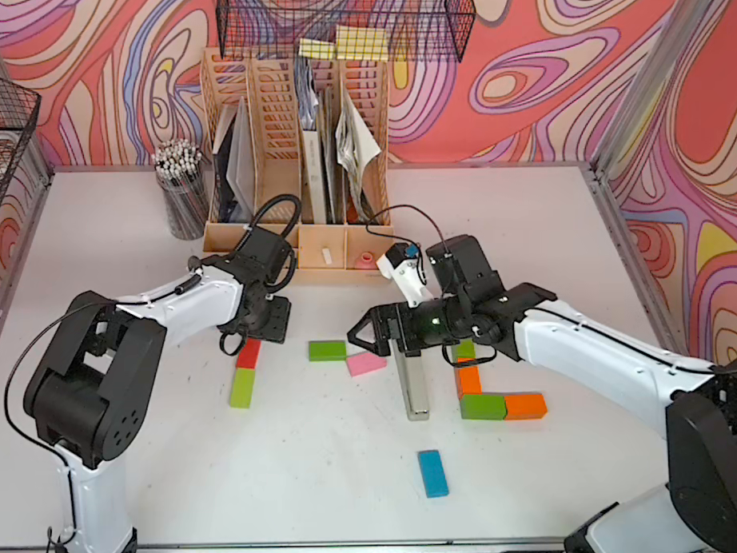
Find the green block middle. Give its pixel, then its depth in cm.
(319, 349), 95.9 cm
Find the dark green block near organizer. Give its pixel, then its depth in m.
(473, 407), 0.902 m
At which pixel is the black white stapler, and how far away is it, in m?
(413, 368), 0.906 m
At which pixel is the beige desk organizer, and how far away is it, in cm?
(303, 146), 87.6 cm
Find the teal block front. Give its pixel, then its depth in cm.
(433, 475), 83.2 cm
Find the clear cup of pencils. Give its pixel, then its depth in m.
(181, 170), 0.975 m
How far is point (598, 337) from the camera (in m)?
0.560
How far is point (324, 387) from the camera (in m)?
0.934
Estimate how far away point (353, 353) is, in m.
0.958
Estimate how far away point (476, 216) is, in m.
1.159
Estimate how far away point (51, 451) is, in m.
0.527
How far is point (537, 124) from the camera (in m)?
1.206
